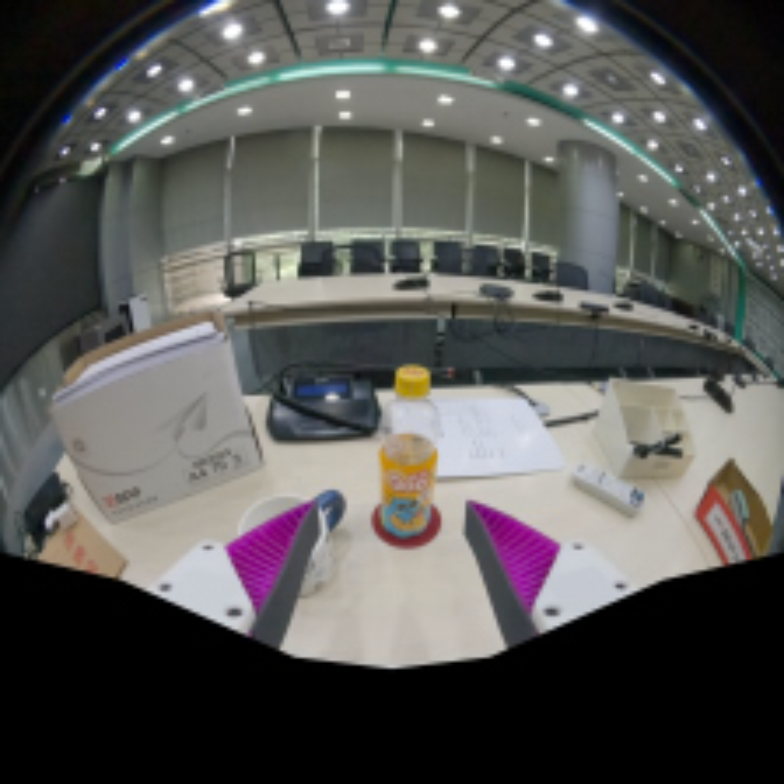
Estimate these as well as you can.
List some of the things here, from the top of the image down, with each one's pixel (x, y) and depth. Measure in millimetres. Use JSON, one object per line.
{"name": "black office chair", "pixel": [446, 253], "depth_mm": 4506}
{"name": "black office chair", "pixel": [407, 257], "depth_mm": 4572}
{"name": "black office chair", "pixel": [365, 257], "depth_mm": 4141}
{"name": "black office chair", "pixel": [316, 260], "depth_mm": 4026}
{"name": "black office chair", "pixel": [484, 260], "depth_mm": 4780}
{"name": "black office chair", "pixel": [512, 264], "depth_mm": 5160}
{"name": "black office chair", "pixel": [540, 264], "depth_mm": 5336}
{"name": "black office chair", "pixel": [239, 267], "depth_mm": 4024}
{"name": "black office chair", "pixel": [568, 274], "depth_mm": 2862}
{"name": "white storage box", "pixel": [631, 411], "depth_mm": 444}
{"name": "orange juice bottle", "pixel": [411, 421], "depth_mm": 266}
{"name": "white paper sheet", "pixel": [481, 435], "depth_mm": 519}
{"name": "white power strip", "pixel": [628, 498], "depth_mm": 340}
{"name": "red round coaster", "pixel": [432, 530], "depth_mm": 360}
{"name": "white mug", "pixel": [320, 565], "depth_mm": 265}

